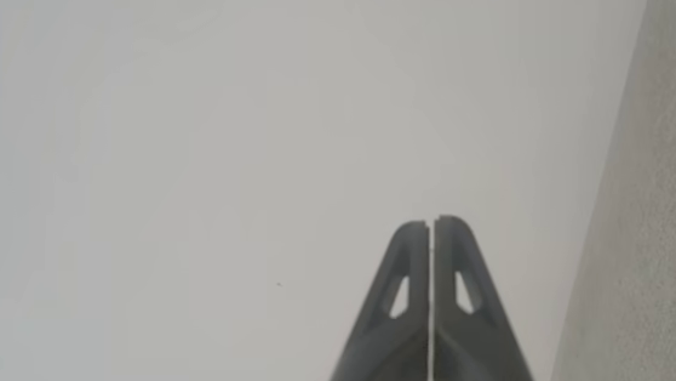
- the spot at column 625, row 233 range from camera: 38 cm
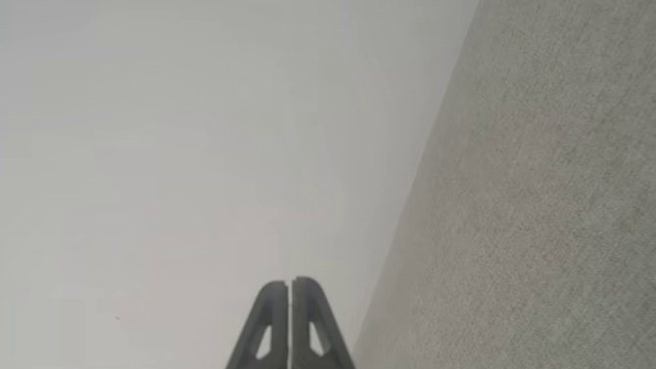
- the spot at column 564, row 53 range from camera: 24 cm
